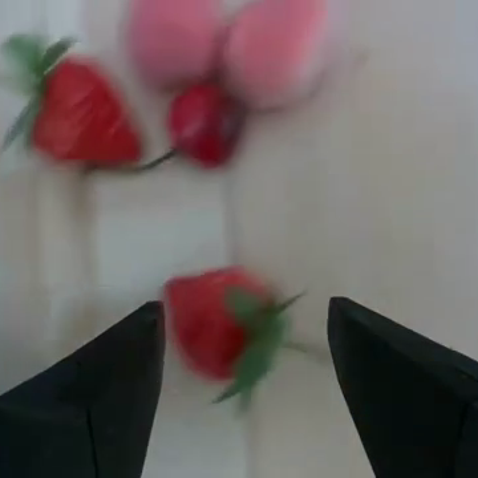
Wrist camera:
The off-center distance of the cherry at (207, 122) from the gripper centerline is 0.01 m to the left.
Measured at the fingertips, my distance to the strawberry at (221, 325) is 0.02 m.
The cherry at (207, 122) is at a depth of 0.13 m.
